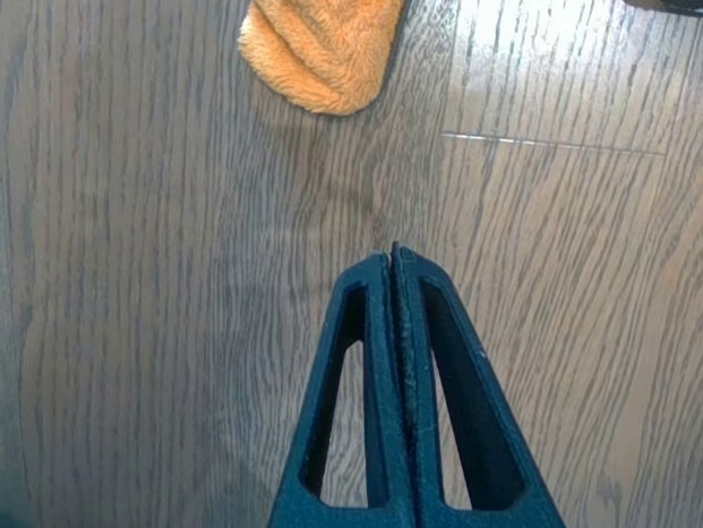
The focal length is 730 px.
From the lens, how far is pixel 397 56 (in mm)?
401

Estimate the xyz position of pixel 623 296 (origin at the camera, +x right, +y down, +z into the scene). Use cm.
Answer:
(15.9, 1.9, 43.2)

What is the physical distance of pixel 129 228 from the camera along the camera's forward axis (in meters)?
0.436

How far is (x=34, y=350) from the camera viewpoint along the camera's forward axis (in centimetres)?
46.1

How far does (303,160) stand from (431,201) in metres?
0.077

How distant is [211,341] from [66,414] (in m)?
0.115

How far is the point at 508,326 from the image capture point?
44.2 cm

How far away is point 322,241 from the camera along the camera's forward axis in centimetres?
43.3

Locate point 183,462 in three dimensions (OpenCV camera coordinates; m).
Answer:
(-0.113, 0.133, 0.478)

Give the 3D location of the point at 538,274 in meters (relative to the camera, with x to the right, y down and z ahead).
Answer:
(0.109, 0.007, 0.431)

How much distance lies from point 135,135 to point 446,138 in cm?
17.7

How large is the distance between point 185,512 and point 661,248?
34.9 cm

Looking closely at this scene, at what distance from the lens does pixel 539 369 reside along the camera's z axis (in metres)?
0.448

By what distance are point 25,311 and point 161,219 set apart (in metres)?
0.111

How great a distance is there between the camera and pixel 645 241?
422 millimetres

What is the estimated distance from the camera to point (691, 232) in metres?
0.419

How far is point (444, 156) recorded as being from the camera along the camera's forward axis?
415 mm

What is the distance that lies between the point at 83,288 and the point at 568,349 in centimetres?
30.1
